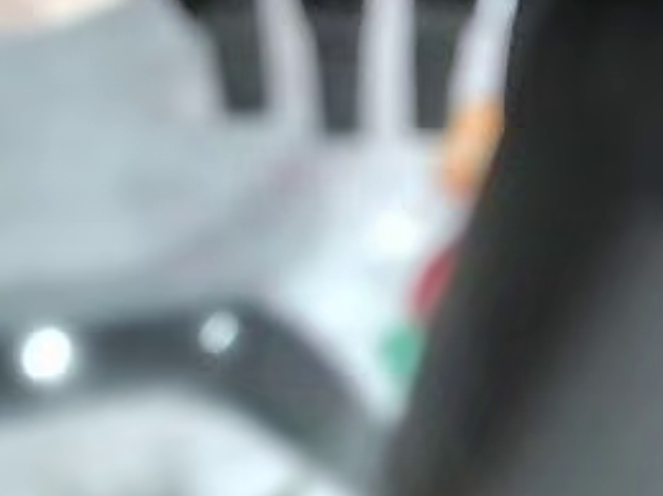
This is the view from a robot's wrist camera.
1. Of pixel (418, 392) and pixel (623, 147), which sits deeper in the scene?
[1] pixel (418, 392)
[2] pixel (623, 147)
[1] pixel (418, 392)
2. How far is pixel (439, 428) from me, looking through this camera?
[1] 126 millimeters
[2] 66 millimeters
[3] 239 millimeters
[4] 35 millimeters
[2] 66 millimeters
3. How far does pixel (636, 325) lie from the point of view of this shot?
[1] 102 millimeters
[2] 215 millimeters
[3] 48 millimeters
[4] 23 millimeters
[3] 48 millimeters
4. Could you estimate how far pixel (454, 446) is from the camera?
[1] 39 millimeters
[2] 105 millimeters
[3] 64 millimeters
[3] 64 millimeters
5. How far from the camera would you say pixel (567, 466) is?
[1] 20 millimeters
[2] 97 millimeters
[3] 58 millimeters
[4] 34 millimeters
[3] 58 millimeters
